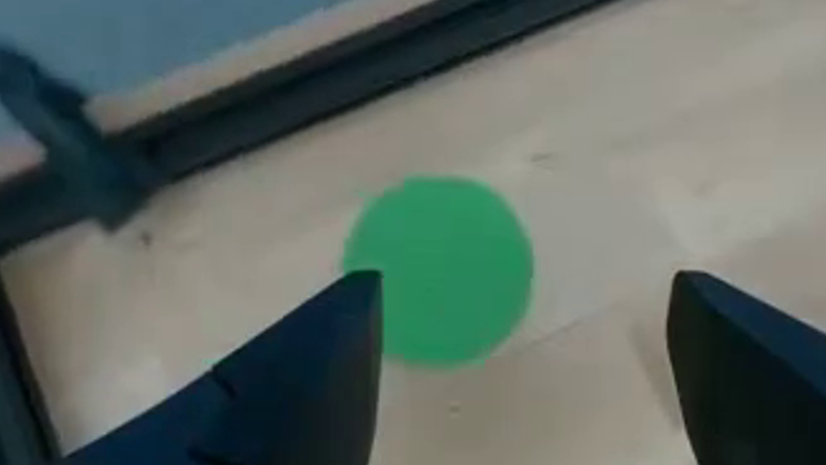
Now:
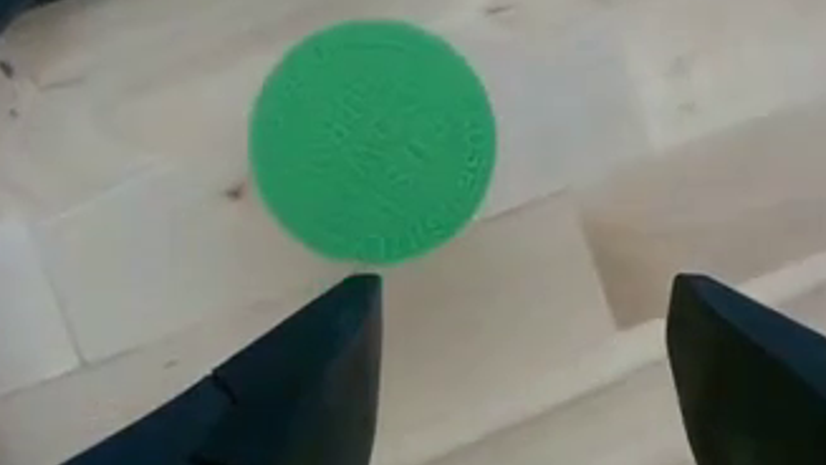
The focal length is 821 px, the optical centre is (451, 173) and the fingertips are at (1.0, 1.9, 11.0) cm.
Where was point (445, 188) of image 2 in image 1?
[495, 304]
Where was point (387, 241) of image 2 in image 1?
[448, 351]
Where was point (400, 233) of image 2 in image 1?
[460, 345]
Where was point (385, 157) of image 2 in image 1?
[447, 286]
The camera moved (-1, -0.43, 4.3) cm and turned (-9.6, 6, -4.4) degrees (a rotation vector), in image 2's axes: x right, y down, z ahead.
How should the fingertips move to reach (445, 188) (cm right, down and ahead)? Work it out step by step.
Match in image 1: (495, 304)
Lens distortion: small
With the camera's turn undone = (495, 304) rotated by (9.6, -6, 4.4) degrees = (404, 165)
Parallax in x = 404 - 445 = -41 px
Pixels from centre = 404 - 451 = -47 px
Depth = (focal length * move right - pixels from centre * move ahead) / parallax = (821 * (-1) - (-47) * 4.3) / (-41) = (-821 - (-202.1)) / (-41) = -618.9 / (-41) = 15.1 cm
Right of the camera = (x - centre x) * depth / focal length = (445 - 451) * 15.1 / 821 = -0.1 cm
Down from the camera = (y - centre y) * depth / focal length = (188 - 173) * 15.1 / 821 = 0.3 cm
From the fingertips = (right, down, depth) - fingertips = (-0.1, 0.3, 15.1) - (1.0, 1.9, 11.0) = (-1.1, -1.6, 4.1) cm
Between the fingers? no
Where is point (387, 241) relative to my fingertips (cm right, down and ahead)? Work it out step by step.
Match in image 1: (448, 351)
Lens distortion: small
With the camera's turn undone = (448, 351) rotated by (9.6, -6, 4.4) degrees = (354, 207)
Parallax in y = 207 - 241 = -34 px
Pixels from centre = 207 - 173 = 34 px
Depth = (focal length * move down - pixels from centre * move ahead) / parallax = (821 * (-0.43) - 34 * 4.3) / (-34) = (-353.03 - 146.2) / (-34) = -499.23 / (-34) = 14.7 cm
Right of the camera = (x - centre x) * depth / focal length = (387 - 451) * 14.7 / 821 = -1.1 cm
Down from the camera = (y - centre y) * depth / focal length = (241 - 173) * 14.7 / 821 = 1.2 cm
From the fingertips = (right, down, depth) - fingertips = (-1.1, 1.2, 14.7) - (1.0, 1.9, 11.0) = (-2.1, -0.7, 3.7) cm
Between the fingers? no
